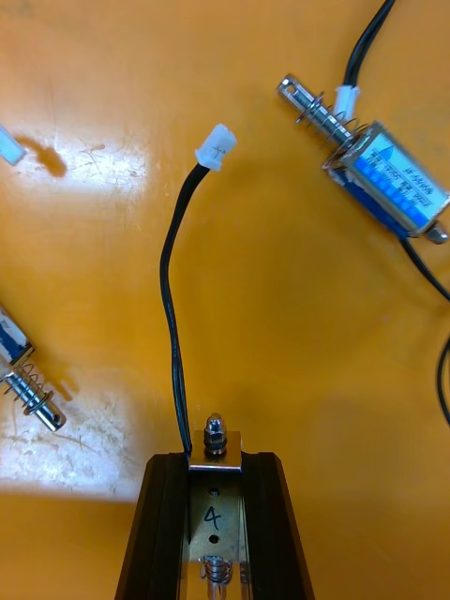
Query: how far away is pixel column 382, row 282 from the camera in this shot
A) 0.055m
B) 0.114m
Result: B)
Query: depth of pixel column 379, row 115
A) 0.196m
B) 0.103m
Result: B)
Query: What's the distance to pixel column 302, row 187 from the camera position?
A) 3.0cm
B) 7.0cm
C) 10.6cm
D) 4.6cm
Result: C)
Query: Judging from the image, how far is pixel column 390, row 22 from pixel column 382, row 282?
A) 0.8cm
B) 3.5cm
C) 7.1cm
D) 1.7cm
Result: C)
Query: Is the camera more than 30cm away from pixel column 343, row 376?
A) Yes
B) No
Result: B)
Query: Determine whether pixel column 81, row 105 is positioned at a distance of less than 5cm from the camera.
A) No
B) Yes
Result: A)
